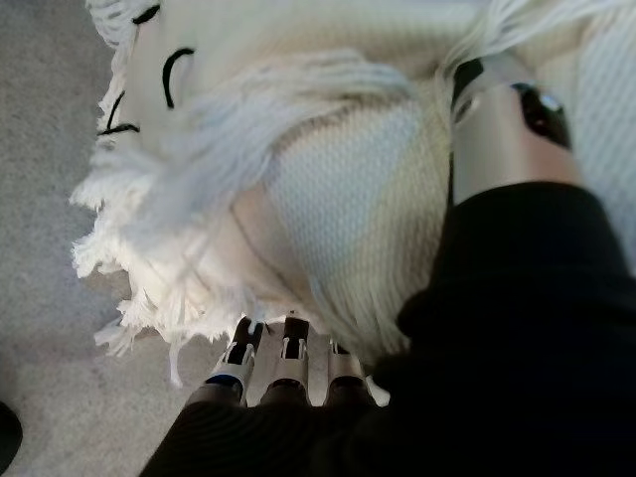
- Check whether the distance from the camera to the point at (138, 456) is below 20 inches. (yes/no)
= Yes.
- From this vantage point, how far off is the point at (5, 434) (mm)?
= 233
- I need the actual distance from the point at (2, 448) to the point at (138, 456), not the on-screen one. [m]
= 0.101
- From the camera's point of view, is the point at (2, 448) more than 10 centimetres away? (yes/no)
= Yes.
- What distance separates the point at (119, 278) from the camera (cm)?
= 29.4
